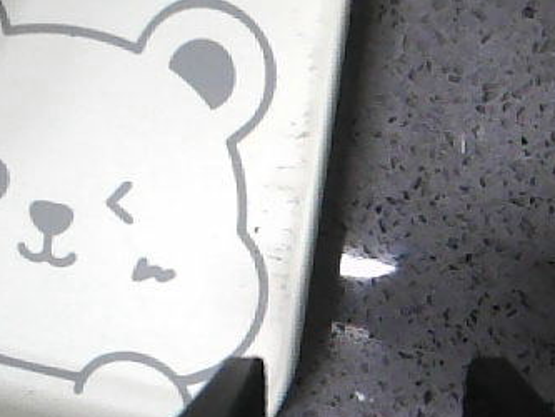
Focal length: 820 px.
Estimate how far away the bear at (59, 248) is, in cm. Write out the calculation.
Real span ≈ 8.6 cm
Edges: (45, 372), (86, 29)
Apparent span = √((86 - 45)² + (372 - 29)²) = 345 px
Depth = focal length · real span / apparent span = 820 · 8.6 / 345 = 20.4 cm
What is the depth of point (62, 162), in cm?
20.4
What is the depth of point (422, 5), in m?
0.185
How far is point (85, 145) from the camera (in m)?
0.202
